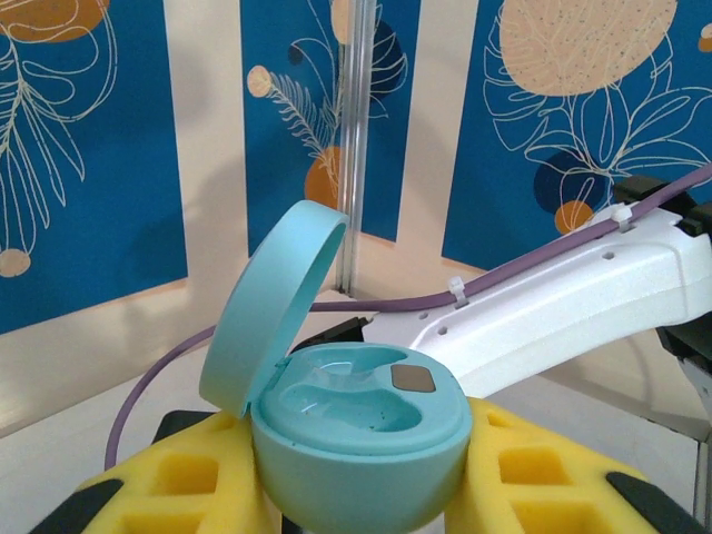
> distance from camera to point (273,260)? No need to be exact.
69 millimetres
> Who is nearer to the camera, point (65,305) or point (337,515)?
point (337,515)
> Is point (384,278) in front of point (147,81), as seen from the camera? (yes/no)
no
> If you measured straight from point (643,186) to point (147,81) with a ruler, what would you get? No need to be exact.
597 millimetres
> From the camera, how far is point (643,186)? No need to be exact.
259 millimetres
